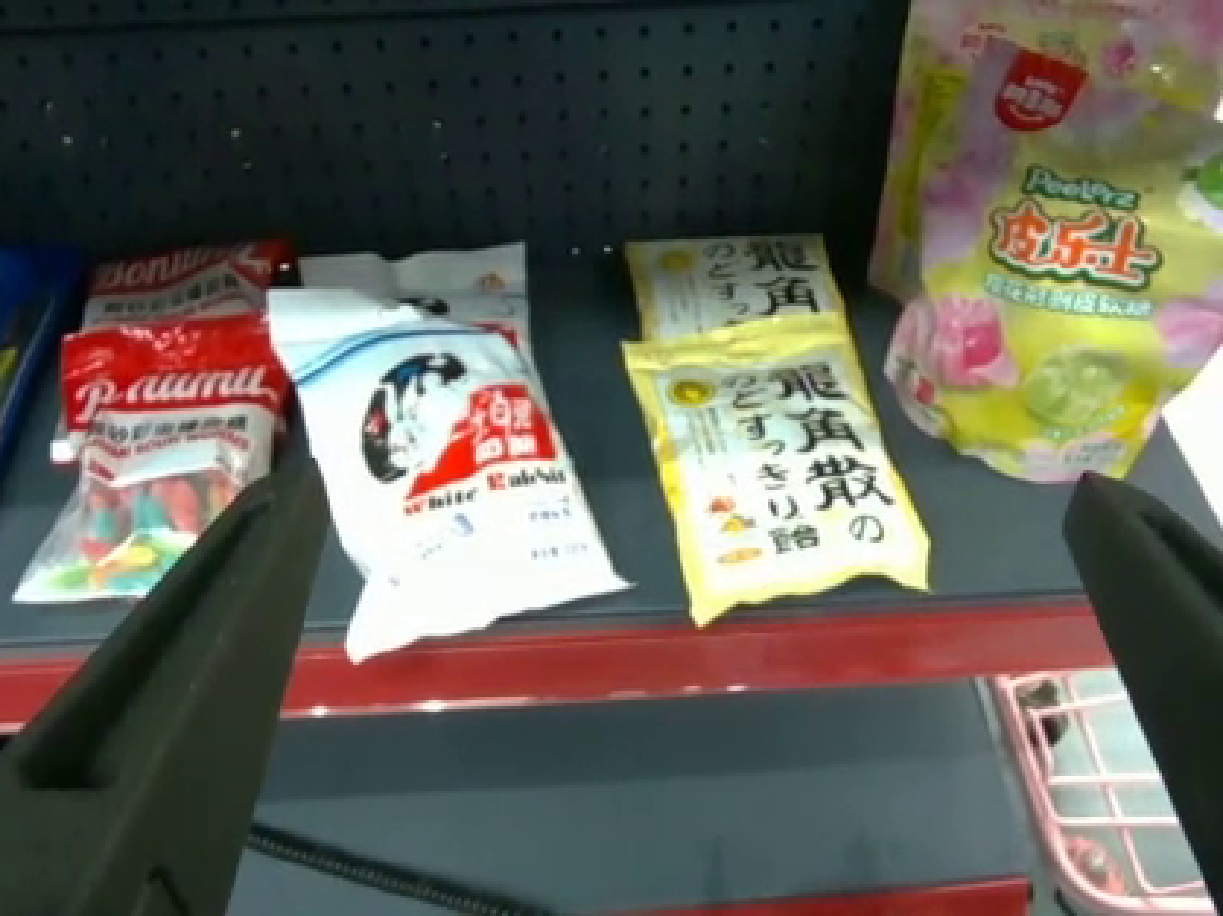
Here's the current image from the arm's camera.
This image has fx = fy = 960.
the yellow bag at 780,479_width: 4.7 in
